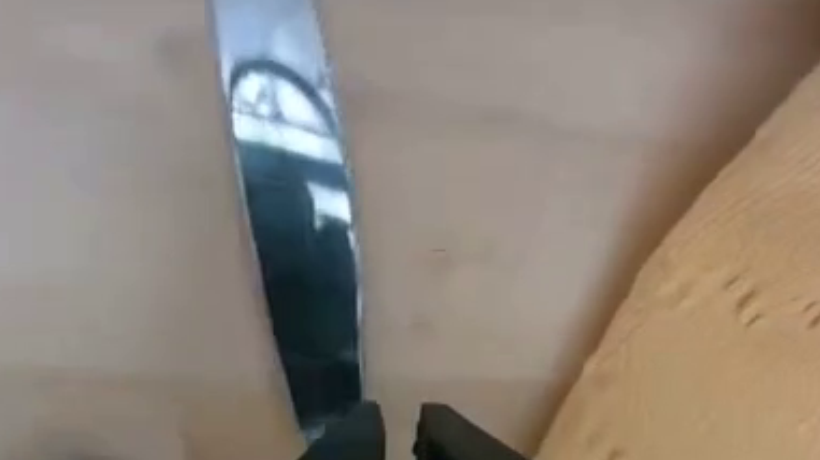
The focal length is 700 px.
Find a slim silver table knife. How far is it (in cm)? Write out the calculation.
Pixel: (272, 52)
Opposite edges: (242, 184), (348, 163)
Apparent span = sqrt((348 - 242)^2 + (184 - 163)^2) = 108 px
Physical span: about 1.9 cm
Distance from the camera = focal length * physical span / apparent span = 700 * 1.9 / 108 = 12.3 cm
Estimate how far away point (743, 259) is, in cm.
12.8
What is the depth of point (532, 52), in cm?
12.4
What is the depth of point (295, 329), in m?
0.13
